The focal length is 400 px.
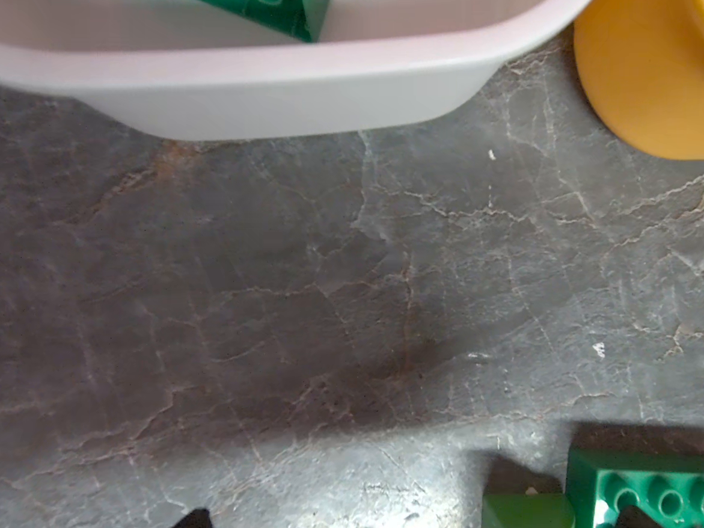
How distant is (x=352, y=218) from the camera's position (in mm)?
146

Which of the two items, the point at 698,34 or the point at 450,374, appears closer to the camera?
the point at 698,34

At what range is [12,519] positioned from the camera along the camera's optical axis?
143 mm

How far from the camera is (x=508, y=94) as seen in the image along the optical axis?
0.485 feet

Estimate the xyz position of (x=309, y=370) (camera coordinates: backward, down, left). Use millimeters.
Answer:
(-143, 35, 14)

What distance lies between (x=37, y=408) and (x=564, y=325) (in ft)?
0.596

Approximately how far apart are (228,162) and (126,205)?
0.115ft

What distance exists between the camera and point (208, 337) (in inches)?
5.70

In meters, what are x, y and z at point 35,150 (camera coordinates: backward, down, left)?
(-0.149, -0.033, 0.099)

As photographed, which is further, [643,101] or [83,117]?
[83,117]

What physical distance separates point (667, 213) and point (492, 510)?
0.409 ft

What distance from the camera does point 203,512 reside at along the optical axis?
0.307 feet

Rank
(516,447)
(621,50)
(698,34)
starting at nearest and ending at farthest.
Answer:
1. (698,34)
2. (621,50)
3. (516,447)

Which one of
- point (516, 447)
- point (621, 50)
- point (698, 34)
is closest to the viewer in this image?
point (698, 34)

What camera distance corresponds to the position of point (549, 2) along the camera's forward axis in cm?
8.0

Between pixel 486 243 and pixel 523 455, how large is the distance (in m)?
0.076

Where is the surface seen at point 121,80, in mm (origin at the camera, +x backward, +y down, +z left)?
(-81, -29, 39)

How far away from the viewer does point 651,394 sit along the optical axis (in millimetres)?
140

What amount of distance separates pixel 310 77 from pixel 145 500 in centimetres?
13.7

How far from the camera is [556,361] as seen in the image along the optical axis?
5.58 inches

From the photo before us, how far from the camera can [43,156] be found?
14.9cm

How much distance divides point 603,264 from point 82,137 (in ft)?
0.608

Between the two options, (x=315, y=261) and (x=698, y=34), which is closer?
(x=698, y=34)
